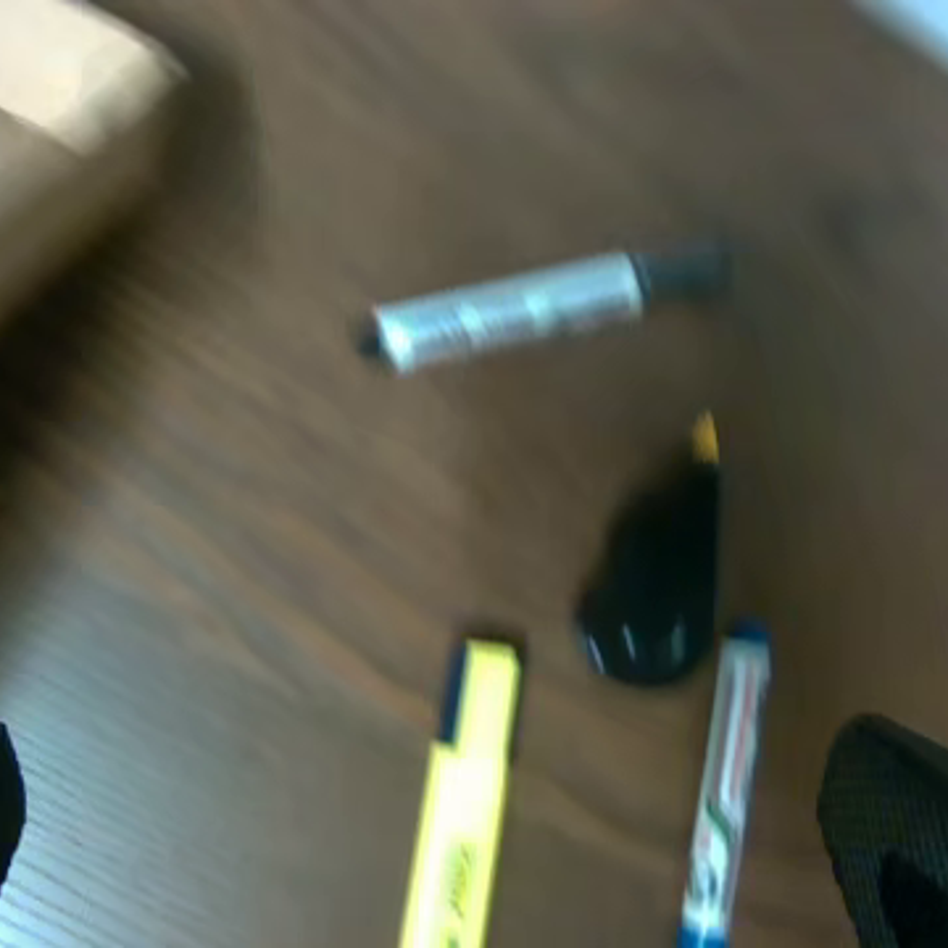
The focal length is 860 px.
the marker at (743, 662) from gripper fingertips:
22.8 cm
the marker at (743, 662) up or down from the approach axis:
Down
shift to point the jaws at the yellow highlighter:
Right: 1.4 cm, down: 15.1 cm
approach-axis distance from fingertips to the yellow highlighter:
12.6 cm
